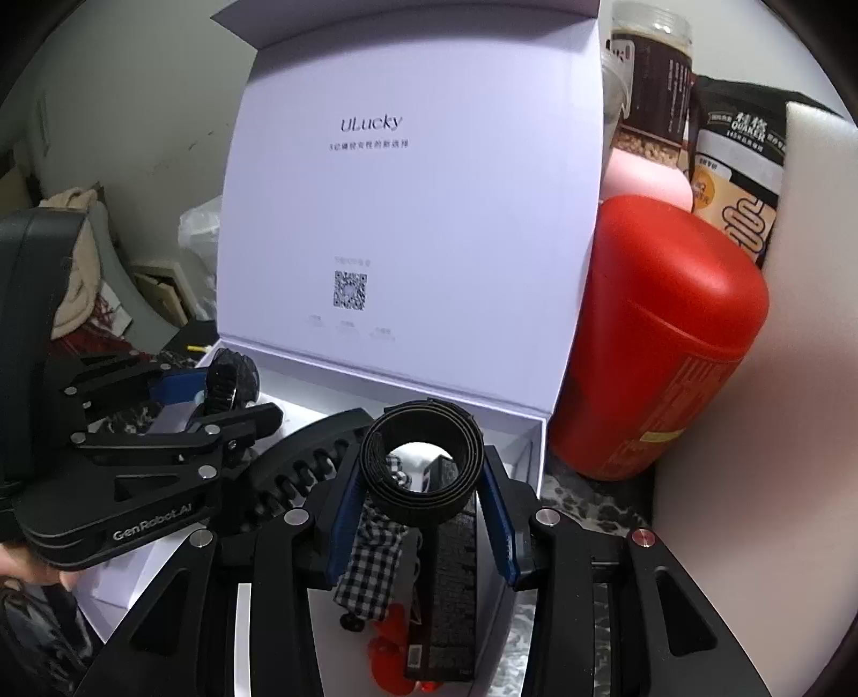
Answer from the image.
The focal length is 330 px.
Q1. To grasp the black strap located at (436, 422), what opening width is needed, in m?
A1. 0.04 metres

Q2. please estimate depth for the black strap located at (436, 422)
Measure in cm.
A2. 12 centimetres

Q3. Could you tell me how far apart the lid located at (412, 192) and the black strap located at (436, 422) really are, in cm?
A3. 10 centimetres

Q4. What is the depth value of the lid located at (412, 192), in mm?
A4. 140 millimetres

